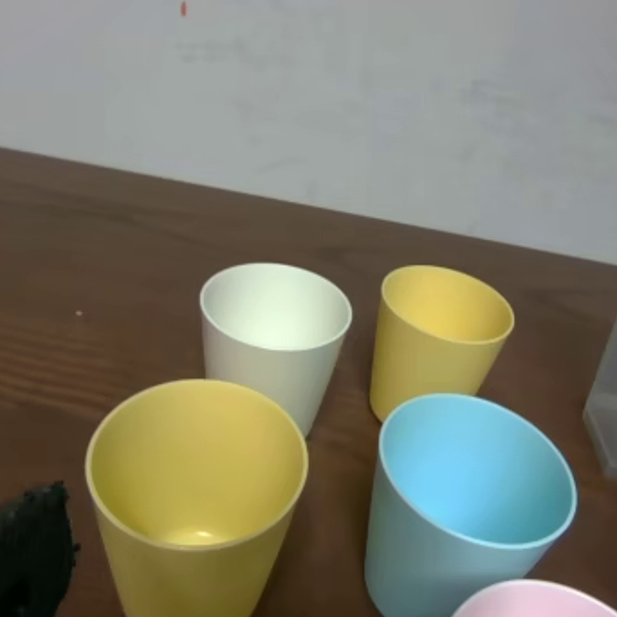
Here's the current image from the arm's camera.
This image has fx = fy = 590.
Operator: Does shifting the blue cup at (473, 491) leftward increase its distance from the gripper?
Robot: No.
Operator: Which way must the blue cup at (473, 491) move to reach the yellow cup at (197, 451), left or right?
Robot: Left.
